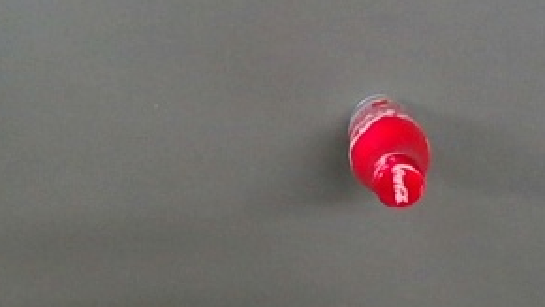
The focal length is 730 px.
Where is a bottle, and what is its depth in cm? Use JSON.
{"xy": [388, 145], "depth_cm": 41.5}
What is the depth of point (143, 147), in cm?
57.4
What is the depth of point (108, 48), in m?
0.56
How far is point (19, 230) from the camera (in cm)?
58.4
